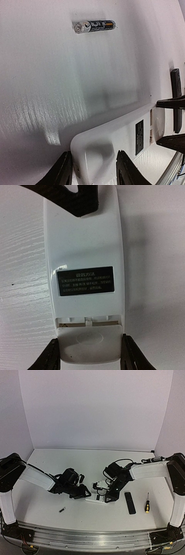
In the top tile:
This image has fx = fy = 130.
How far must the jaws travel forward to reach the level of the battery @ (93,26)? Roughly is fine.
0.05 m.

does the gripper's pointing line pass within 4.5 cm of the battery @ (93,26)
No.

